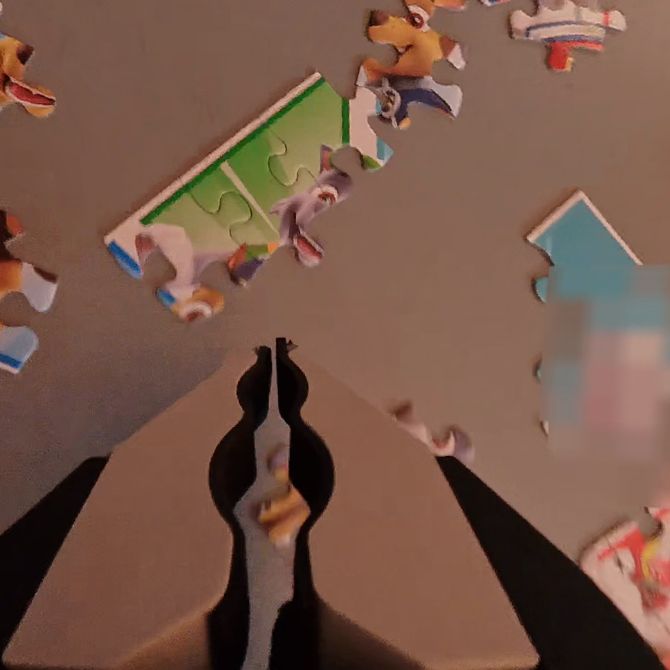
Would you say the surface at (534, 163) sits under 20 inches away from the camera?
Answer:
yes
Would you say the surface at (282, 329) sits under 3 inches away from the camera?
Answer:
no
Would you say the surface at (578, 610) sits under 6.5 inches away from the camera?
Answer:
yes
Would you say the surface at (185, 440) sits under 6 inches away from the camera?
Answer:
yes
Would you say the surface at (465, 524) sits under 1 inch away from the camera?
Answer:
no
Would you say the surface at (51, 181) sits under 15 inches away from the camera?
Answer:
yes
